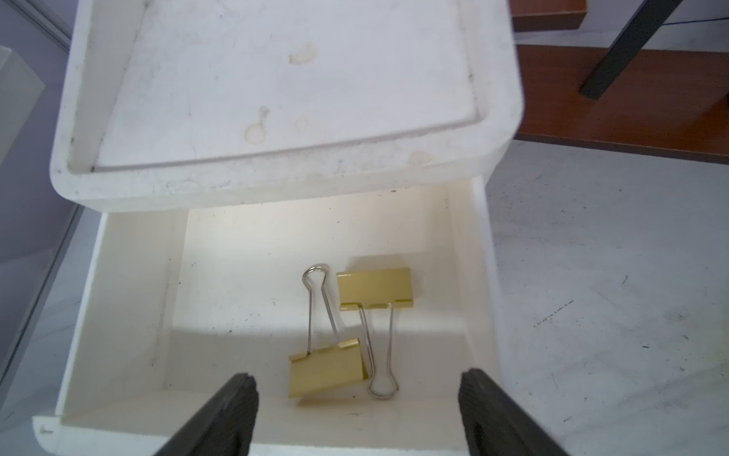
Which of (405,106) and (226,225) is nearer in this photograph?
(405,106)

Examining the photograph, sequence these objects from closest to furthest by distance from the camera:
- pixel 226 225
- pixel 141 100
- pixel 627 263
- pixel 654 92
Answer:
pixel 141 100 < pixel 226 225 < pixel 627 263 < pixel 654 92

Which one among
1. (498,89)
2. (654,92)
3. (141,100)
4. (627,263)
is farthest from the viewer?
(654,92)

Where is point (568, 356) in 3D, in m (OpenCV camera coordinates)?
(0.225, 0.132, 0.313)

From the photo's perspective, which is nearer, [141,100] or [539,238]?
[141,100]

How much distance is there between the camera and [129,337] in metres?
0.19

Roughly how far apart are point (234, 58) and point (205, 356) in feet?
0.67

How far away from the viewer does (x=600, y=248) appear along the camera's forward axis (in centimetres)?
34.2

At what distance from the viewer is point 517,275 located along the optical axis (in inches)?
13.61

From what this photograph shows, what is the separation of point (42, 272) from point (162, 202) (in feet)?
1.92

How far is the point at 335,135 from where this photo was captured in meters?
0.15

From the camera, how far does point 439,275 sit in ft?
0.66

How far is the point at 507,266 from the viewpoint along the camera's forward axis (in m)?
0.35

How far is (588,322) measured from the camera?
1.050ft

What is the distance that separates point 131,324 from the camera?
0.614ft

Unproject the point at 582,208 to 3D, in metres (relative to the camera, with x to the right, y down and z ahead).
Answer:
(0.277, -0.023, 0.360)

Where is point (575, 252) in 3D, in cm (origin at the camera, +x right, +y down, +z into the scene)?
(25.7, 2.8, 34.5)

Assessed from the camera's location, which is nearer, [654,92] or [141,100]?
[141,100]

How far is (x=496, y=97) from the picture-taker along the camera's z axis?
132 millimetres

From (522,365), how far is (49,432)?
0.39 metres

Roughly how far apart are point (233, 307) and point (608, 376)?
384 millimetres

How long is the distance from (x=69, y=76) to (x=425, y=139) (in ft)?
0.77
